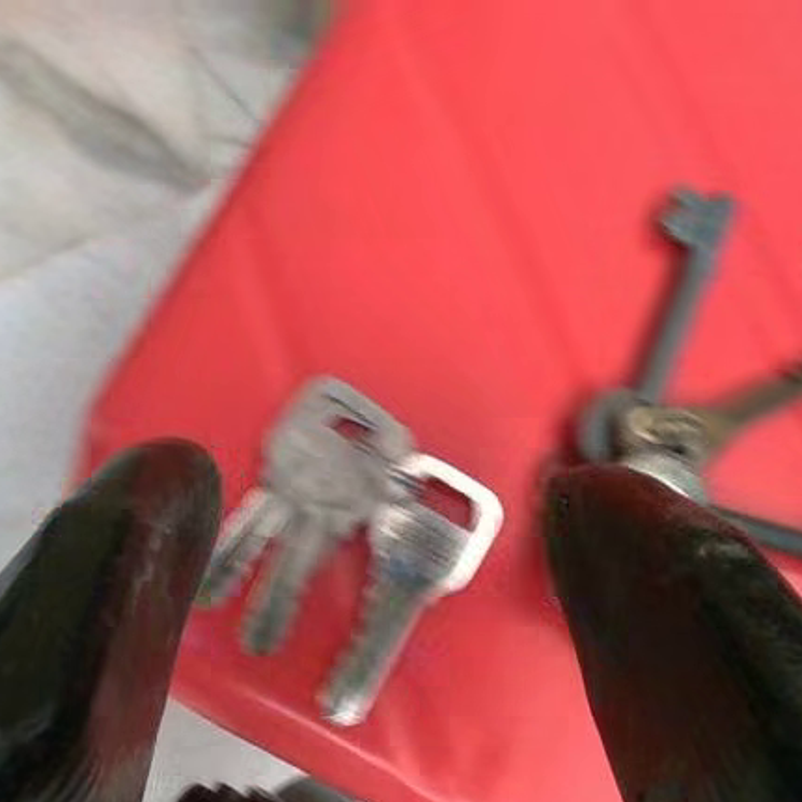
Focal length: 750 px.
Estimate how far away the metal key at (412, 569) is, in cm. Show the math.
Real size: about 4.8 cm
Opposite edges: (339, 722), (460, 472)
Size in the image = sqrt((460 - 339)^2 + (722 - 472)^2) = 278 px
Depth = focal length * real size / size in the image = 750 * 4.8 / 278 = 12.9 cm
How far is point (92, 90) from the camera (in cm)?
68.2
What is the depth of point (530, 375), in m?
0.140
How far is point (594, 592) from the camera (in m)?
0.087
